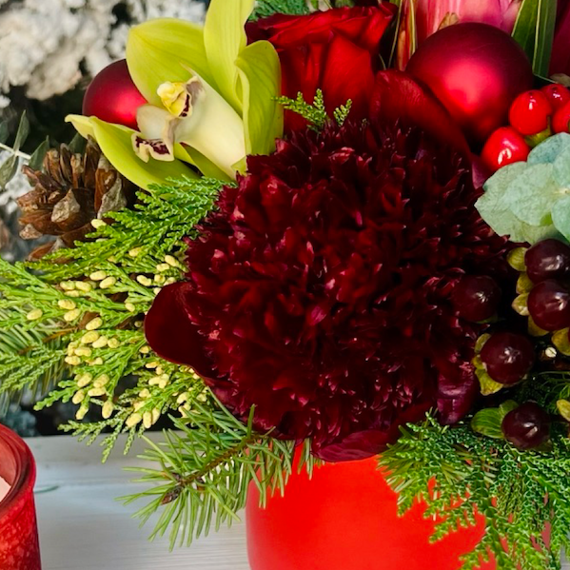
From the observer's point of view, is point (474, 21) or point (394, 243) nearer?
point (394, 243)

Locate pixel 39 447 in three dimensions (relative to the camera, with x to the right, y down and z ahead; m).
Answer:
(-0.17, 0.11, 0.72)

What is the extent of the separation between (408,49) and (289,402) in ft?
0.54

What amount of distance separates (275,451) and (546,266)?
0.46 feet

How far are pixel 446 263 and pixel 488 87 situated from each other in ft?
0.21

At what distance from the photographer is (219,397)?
394 millimetres

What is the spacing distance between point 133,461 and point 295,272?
1.27 feet

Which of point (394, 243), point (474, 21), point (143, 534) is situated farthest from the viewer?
point (143, 534)

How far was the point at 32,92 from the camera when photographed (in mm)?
723

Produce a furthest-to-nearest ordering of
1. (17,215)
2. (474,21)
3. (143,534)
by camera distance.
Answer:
(17,215), (143,534), (474,21)

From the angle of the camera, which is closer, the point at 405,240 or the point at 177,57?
the point at 405,240

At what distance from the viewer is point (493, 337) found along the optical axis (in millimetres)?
356

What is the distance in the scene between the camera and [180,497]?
405 millimetres

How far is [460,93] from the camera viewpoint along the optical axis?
1.25 feet

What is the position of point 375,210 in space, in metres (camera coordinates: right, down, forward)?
(0.03, -0.02, 0.35)

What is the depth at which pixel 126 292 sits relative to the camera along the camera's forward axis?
0.47 metres

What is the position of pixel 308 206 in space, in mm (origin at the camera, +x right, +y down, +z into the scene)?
(8, -25, 349)

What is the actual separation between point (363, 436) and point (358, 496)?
74 millimetres

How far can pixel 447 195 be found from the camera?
1.20 ft

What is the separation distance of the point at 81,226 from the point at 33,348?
0.07 meters

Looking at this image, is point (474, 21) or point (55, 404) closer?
point (474, 21)

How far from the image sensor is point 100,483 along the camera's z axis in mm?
673

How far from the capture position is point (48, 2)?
69 centimetres
